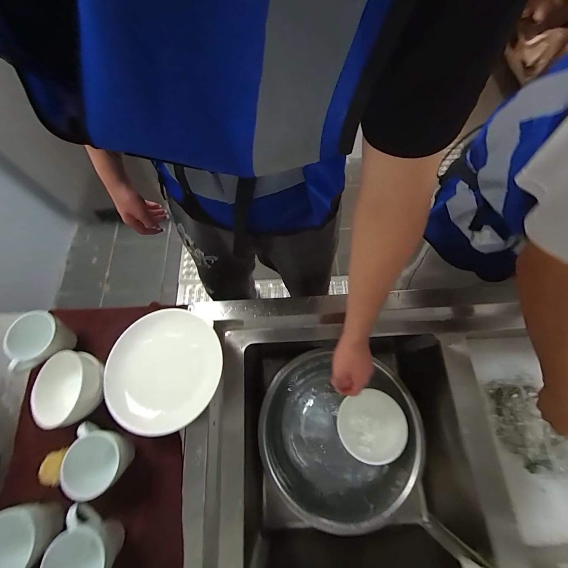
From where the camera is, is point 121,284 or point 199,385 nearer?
point 199,385

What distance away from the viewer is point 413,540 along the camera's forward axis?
0.615 metres

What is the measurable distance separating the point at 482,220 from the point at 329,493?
25.57 inches

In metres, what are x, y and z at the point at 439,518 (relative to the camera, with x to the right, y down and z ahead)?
(0.327, 0.493, 0.585)

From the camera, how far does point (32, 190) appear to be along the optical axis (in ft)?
4.042

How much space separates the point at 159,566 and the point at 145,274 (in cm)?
126.1

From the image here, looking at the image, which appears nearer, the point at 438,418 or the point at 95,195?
the point at 438,418

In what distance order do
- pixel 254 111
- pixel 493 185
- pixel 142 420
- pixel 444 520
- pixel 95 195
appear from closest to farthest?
pixel 254 111
pixel 142 420
pixel 493 185
pixel 444 520
pixel 95 195

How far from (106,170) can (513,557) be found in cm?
90.5

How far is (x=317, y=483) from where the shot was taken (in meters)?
0.612

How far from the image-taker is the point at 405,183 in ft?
0.899

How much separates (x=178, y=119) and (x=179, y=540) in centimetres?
57.9

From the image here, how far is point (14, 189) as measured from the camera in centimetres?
147.9

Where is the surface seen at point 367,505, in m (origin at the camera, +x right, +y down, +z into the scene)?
(0.178, 0.469, 0.589)

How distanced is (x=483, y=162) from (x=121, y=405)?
28.74 inches

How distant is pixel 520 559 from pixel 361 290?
1.574ft

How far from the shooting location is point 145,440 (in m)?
0.481

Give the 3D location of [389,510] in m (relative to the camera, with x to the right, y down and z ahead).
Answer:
(0.215, 0.459, 0.562)

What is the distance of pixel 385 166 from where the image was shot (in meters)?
0.261

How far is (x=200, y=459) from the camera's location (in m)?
0.473

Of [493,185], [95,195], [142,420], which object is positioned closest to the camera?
[142,420]

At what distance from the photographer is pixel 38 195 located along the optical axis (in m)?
1.255

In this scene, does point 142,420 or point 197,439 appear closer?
point 142,420
